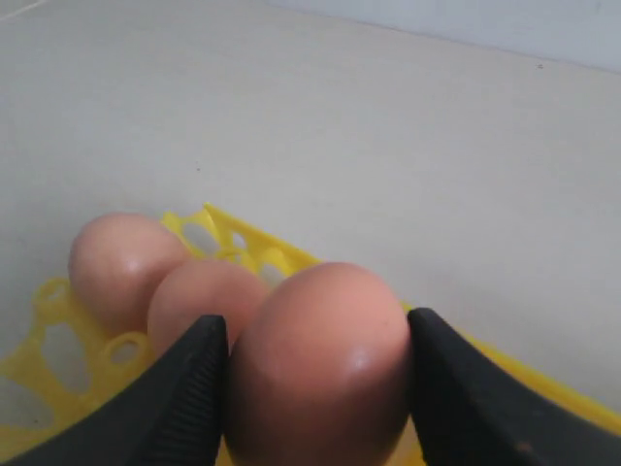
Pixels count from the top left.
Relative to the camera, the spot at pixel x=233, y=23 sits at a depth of 47 cm.
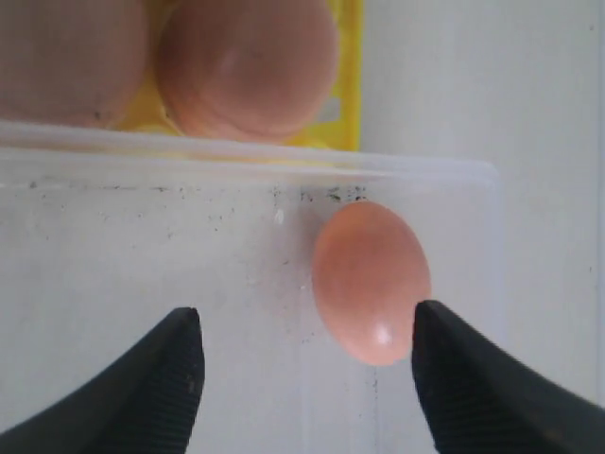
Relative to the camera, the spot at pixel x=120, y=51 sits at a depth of 10 cm.
